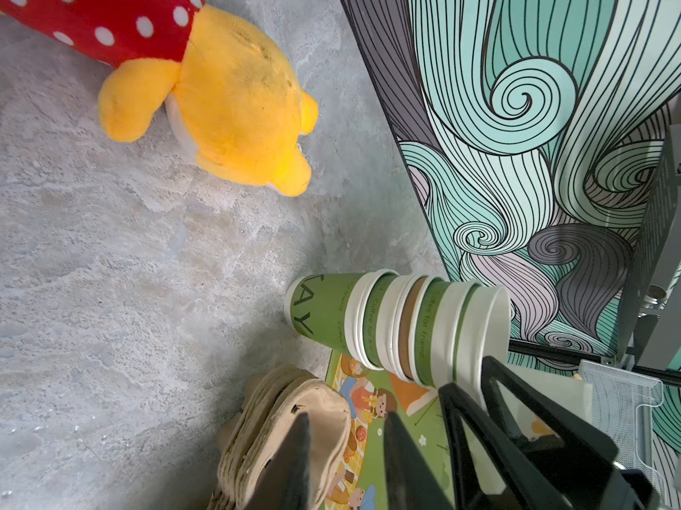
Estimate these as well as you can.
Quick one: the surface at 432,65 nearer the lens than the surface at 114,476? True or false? false
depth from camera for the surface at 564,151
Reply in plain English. 0.448m or so.
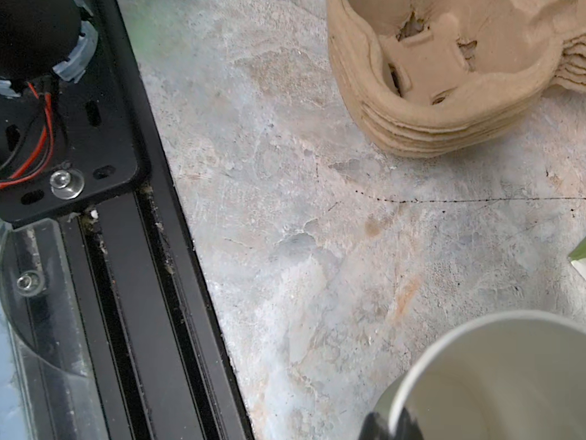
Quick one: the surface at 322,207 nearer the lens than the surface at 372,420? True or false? false
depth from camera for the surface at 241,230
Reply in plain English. 0.229m or so.
